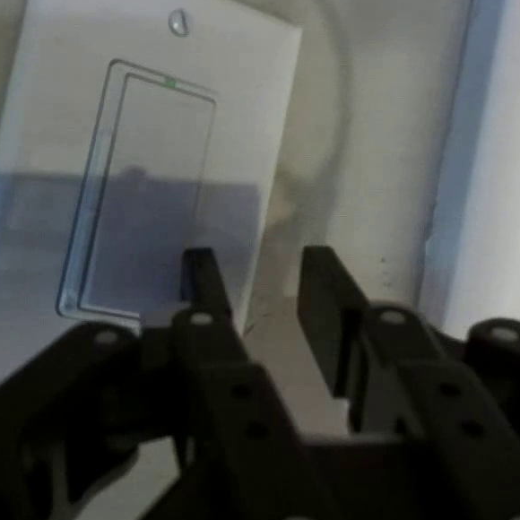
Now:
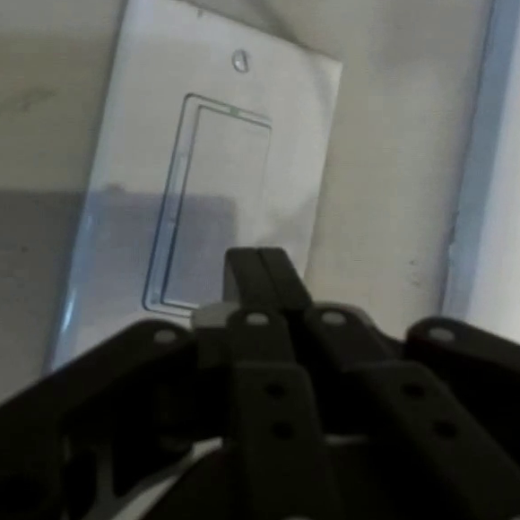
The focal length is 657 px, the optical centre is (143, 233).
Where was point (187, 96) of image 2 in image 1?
[113, 62]
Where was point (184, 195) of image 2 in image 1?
[107, 179]
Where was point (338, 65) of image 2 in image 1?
[296, 30]
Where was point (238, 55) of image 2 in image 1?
[175, 15]
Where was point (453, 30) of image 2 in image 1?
out of view
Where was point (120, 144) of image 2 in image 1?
[29, 118]
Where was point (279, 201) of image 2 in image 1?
[224, 187]
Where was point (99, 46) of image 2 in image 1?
[5, 0]
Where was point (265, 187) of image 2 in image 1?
[208, 171]
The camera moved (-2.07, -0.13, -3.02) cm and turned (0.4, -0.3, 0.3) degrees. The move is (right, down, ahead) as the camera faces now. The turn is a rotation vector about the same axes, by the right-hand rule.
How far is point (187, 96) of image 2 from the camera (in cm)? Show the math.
Same point in image 1: (113, 62)
Lens distortion: small
Without the rotation = (113, 62) rotated by (-0.4, 0.3, -0.3) degrees = (116, 67)
Disparity in x = 116 − 187 = -71 px
Pixels from centre = 116 − 143 = -27 px
Depth = (focal length × move right − pixels from centre × move ahead) ÷ disparity = (657 × (-2.07) − (-27) × (-3.02)) ÷ (-71) = (-1359.99 − 81.54) ÷ (-71) = -1441.53 ÷ (-71) = 20.3 cm
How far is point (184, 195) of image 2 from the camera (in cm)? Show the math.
Same point in image 1: (107, 179)
Lens distortion: small
Without the rotation = (107, 179) rotated by (-0.4, 0.3, -0.3) degrees = (110, 184)
Disparity in x = 110 − 184 = -74 px
Pixels from centre = 110 − 143 = -33 px
Depth = (focal length × move right − pixels from centre × move ahead) ÷ disparity = (657 × (-2.07) − (-33) × (-3.02)) ÷ (-74) = (-1359.99 − 99.66) ÷ (-74) = -1459.65 ÷ (-74) = 19.7 cm
